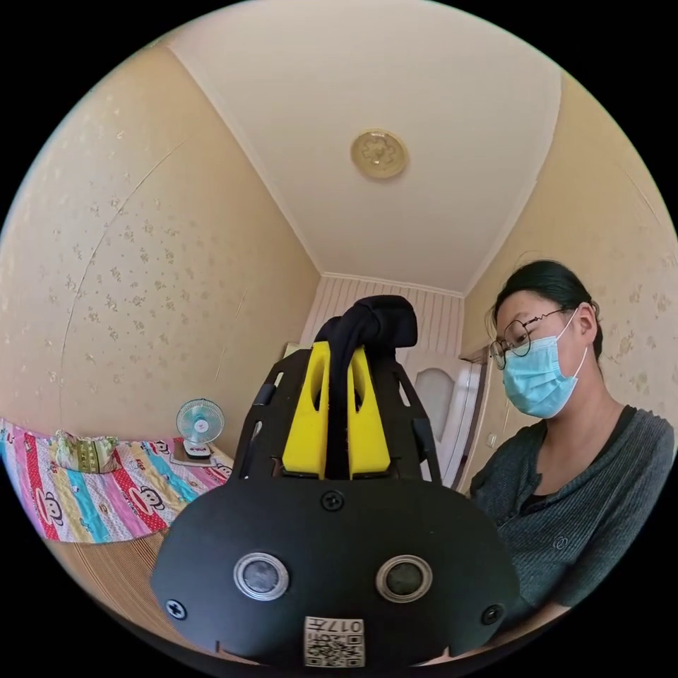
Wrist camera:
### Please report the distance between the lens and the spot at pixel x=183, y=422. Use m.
1.24 m.

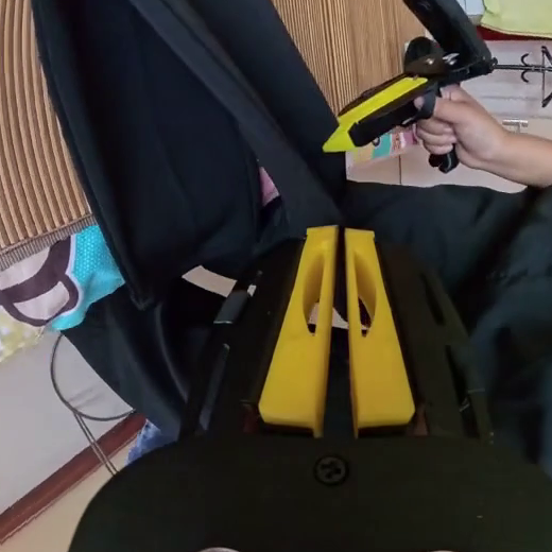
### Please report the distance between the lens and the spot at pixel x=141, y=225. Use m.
0.34 m.

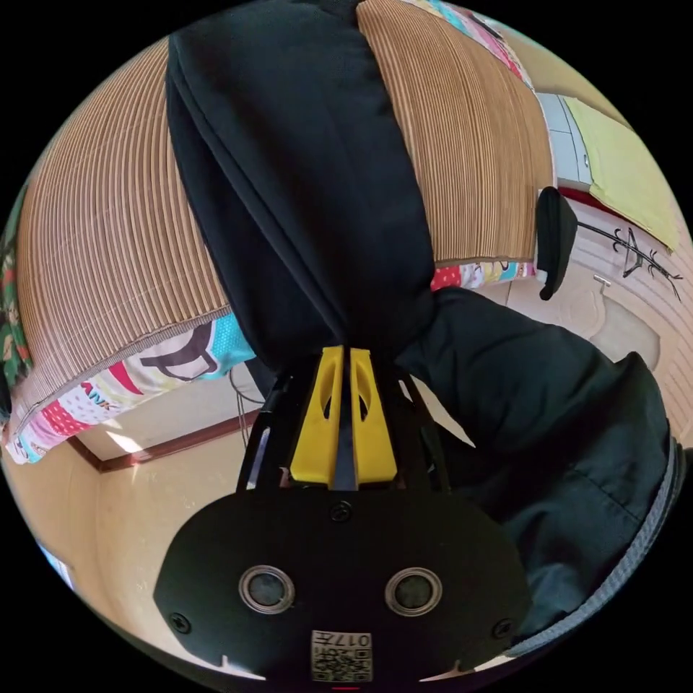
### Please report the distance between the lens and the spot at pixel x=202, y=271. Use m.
0.19 m.

